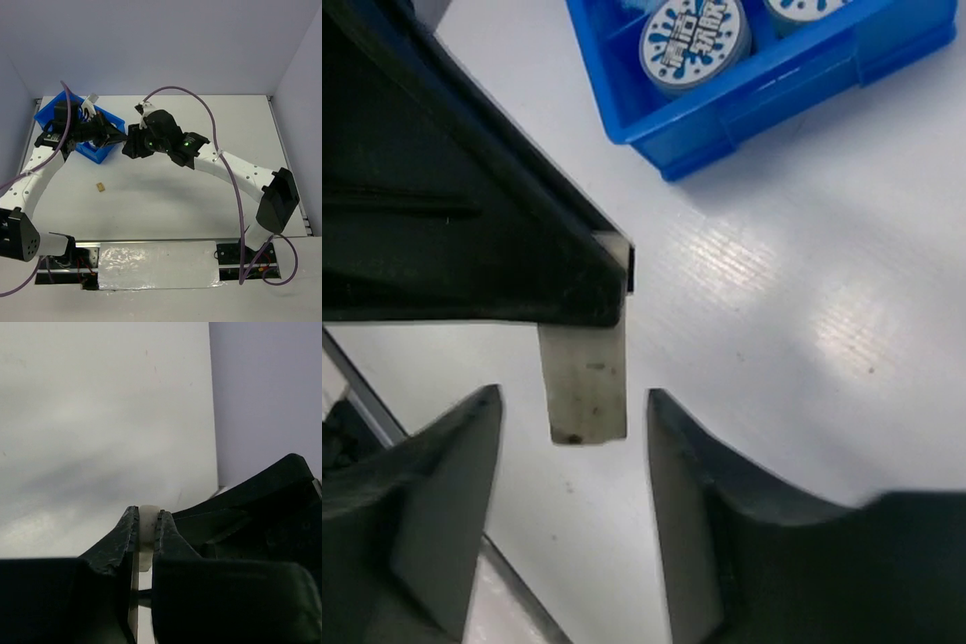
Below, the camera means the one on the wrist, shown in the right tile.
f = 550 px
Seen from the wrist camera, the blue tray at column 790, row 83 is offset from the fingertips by 11 centimetres to the right.
